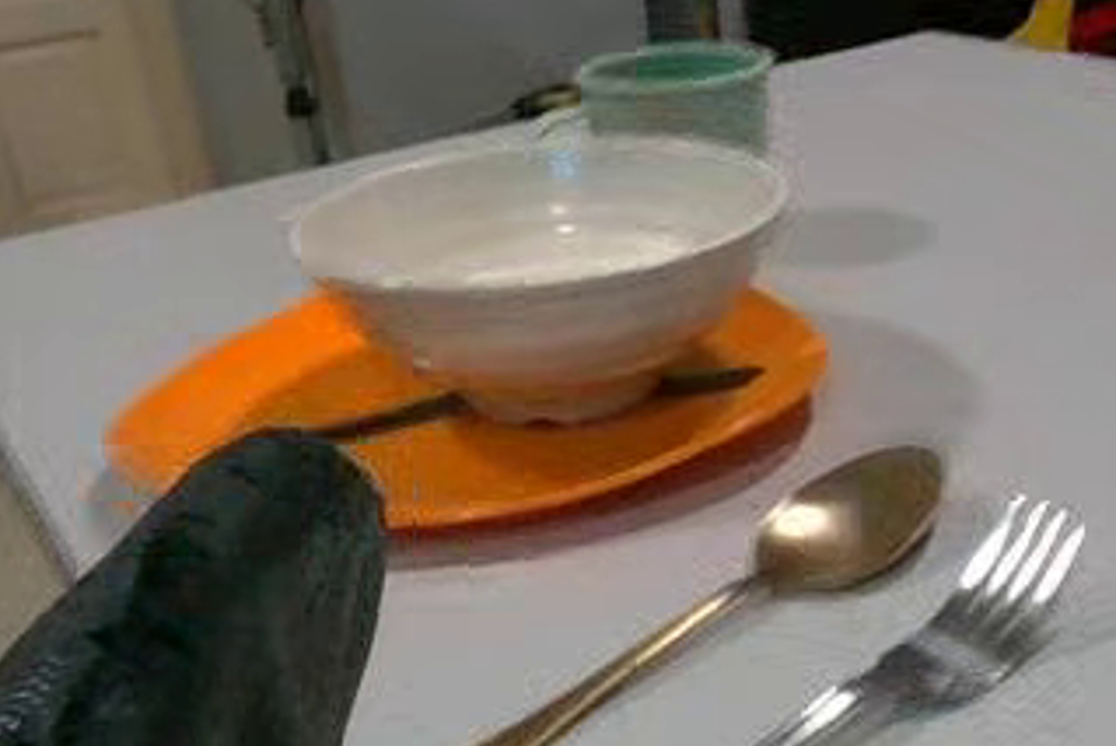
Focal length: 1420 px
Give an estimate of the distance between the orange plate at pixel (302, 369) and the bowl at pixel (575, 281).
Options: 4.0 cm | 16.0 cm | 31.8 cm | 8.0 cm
16.0 cm
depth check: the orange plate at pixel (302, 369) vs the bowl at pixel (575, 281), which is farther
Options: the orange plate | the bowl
the orange plate
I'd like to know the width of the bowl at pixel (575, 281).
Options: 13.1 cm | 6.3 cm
13.1 cm
